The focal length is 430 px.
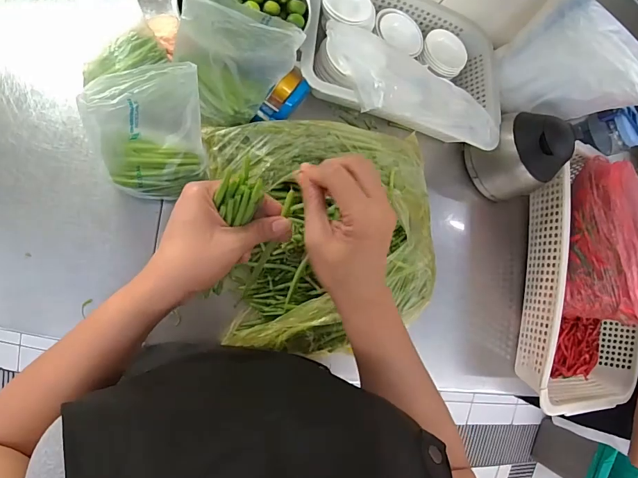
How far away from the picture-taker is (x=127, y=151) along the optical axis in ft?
1.385

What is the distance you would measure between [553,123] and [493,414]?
1636mm

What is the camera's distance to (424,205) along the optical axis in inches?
22.45

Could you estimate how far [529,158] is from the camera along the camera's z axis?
22.85 inches

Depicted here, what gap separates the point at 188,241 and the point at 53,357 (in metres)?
0.147

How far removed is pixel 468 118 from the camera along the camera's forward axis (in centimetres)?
55.8

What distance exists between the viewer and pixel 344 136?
0.528 m

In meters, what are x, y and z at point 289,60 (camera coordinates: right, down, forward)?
(-0.022, -0.198, 0.446)

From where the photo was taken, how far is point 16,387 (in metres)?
0.270

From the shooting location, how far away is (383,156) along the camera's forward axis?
54.5cm

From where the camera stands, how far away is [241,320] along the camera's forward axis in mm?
549

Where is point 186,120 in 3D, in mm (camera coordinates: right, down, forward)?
(-139, -133, 442)

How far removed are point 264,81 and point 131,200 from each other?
0.233 metres

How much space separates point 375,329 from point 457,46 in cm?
52.6

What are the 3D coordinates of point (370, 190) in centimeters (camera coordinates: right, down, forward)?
(4.3, -3.9, 34.6)

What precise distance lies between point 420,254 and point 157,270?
13.16 inches

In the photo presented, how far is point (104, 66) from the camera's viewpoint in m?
0.483
